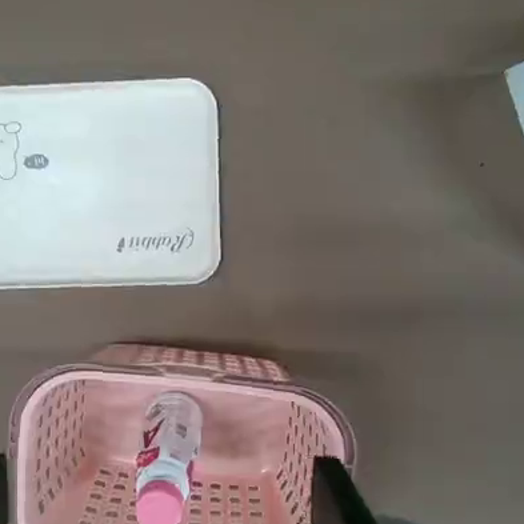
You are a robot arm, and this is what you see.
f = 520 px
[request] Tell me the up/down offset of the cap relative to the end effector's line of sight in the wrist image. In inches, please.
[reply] down by 6 inches
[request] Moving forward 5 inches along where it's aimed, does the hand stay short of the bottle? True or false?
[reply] true
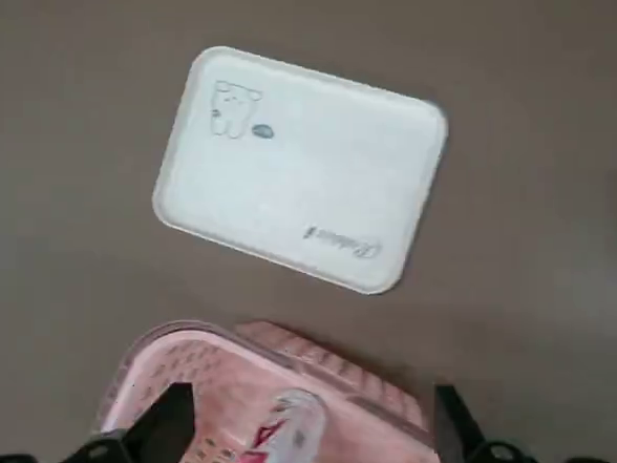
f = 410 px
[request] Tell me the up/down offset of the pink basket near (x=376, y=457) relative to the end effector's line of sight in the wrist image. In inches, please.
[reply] down by 8 inches
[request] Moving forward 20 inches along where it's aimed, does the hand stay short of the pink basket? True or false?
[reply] false
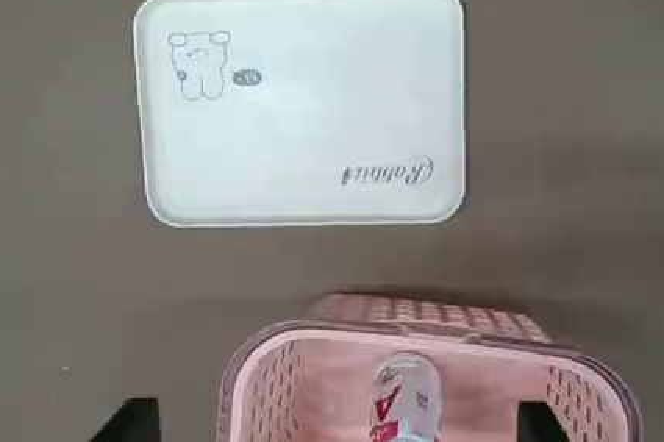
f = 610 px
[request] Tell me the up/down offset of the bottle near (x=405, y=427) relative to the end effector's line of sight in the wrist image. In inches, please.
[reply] down by 6 inches
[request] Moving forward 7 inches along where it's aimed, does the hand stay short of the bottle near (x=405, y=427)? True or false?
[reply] true
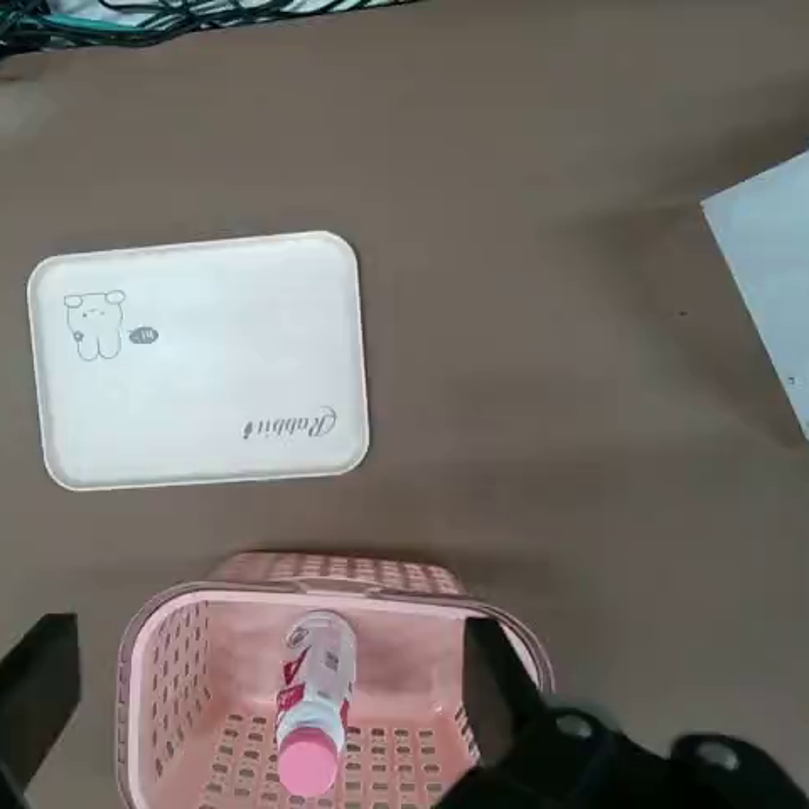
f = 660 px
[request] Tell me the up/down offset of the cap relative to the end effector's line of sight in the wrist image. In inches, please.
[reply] down by 8 inches
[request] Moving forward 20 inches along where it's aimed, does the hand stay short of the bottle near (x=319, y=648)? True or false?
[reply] false
